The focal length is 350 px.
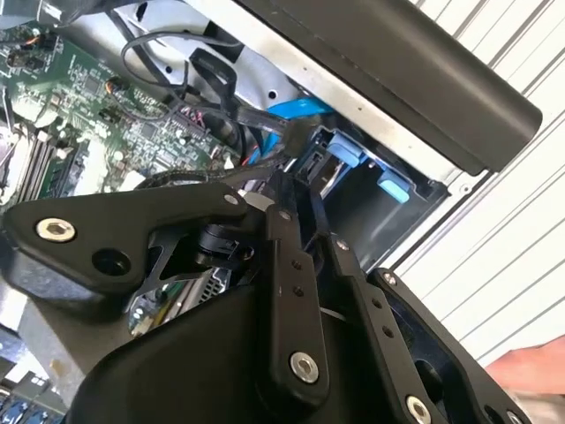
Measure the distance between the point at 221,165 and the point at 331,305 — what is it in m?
0.245

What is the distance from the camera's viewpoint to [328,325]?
88 mm

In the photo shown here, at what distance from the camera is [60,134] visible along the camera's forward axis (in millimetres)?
323

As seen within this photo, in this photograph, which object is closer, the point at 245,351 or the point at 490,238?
the point at 245,351

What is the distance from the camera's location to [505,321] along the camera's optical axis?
382 millimetres

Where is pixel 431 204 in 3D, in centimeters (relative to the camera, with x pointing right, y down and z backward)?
(7.4, -0.3, -17.2)

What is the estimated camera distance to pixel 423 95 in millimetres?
143

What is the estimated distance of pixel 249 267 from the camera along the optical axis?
113 mm

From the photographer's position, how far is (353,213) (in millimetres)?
244

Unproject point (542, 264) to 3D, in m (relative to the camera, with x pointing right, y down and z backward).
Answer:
(0.260, 0.054, -0.344)

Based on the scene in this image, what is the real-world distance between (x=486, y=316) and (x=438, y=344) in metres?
0.347

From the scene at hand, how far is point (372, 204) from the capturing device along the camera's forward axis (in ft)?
0.783

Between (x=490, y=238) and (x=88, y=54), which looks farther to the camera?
(x=490, y=238)

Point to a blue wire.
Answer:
[297, 108]

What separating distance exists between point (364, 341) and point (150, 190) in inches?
2.67

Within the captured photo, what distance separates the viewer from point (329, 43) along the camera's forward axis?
0.138m

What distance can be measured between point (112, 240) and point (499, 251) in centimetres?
37.0

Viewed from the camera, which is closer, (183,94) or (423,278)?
(183,94)
